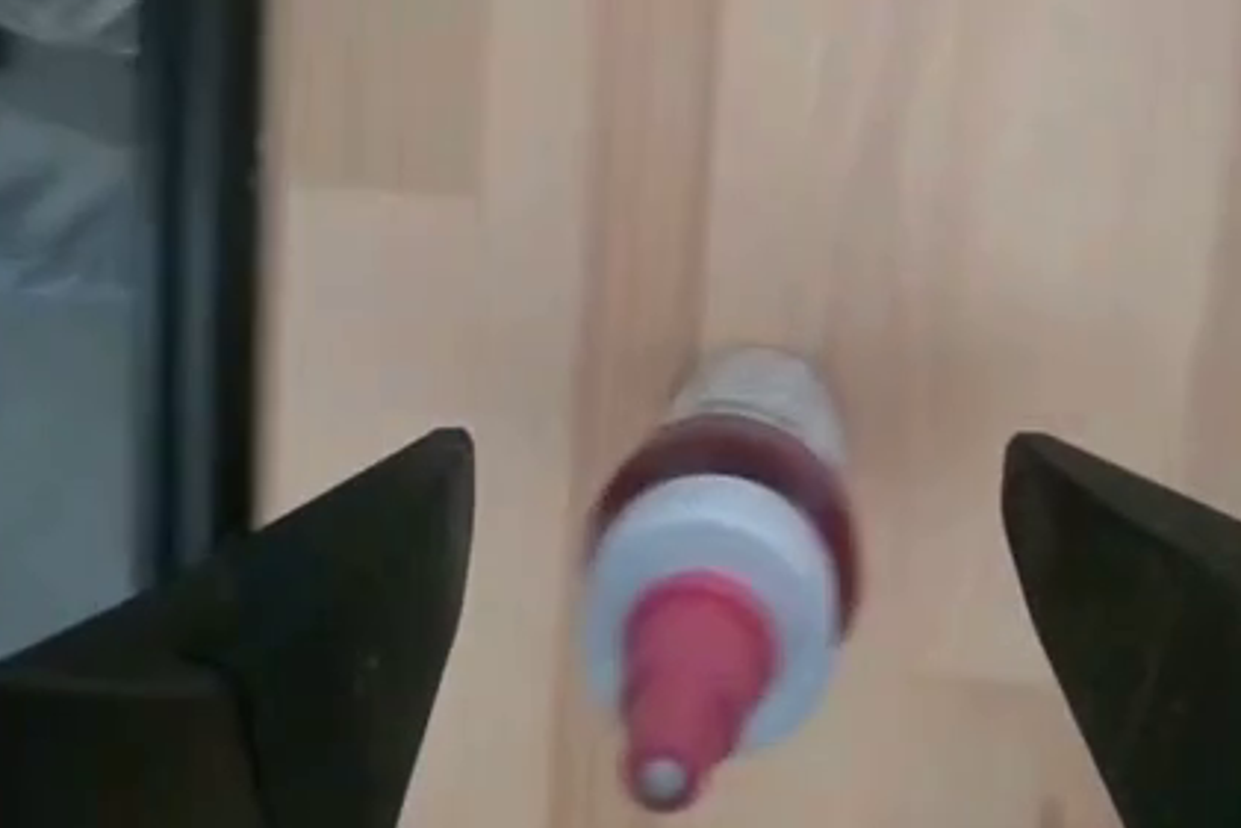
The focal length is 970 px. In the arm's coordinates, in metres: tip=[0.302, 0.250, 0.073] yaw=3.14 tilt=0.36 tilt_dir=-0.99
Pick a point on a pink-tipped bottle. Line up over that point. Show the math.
Pink-tipped bottle: pixel (726, 567)
Going straight down, the gripper lands at: (753, 490)
Gap right in the image ≈ 0.000 m
Gap up in the image ≈ -0.004 m
Image right, in the arm's axes = (cos(yaw), sin(yaw)) = (cos(3.14), sin(3.14)) = (-1.000, 0.002)
Image up, in the arm's axes = (-sin(yaw), cos(yaw)) = (-0.002, -1.000)
Move = gap right × image right + gap up × image up = 0.000 × (-1.000, 0.002) + (-0.004) × (-0.002, -1.000) = (0.000, 0.004) m
Target = tip + move = (0.302, 0.250) + (0.000, 0.004) = (0.302, 0.254) m
Distance to move = √(0.000² + 0.004²) = 0.004 m
Already lined up (within 0.02 m)? 0.004 < 0.02, so yes
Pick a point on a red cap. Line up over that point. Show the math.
Red cap: pixel (700, 634)
Going straight down, the gripper lands at: (753, 490)
Gap right in the image ≈ -0.002 m
Gap up in the image ≈ -0.008 m
Image right, in the arm's axes = (cos(yaw), sin(yaw)) = (cos(3.14), sin(3.14)) = (-1.000, 0.002)
Image up, in the arm's axes = (-sin(yaw), cos(yaw)) = (-0.002, -1.000)
Move = gap right × image right + gap up × image up = -0.002 × (-1.000, 0.002) + (-0.008) × (-0.002, -1.000) = (0.002, 0.008) m
Target = tip + move = (0.302, 0.250) + (0.002, 0.008) = (0.304, 0.258) m
Distance to move = √(0.002² + 0.008²) = 0.008 m
Already lined up (within 0.02 m)? 0.008 < 0.02, so yes
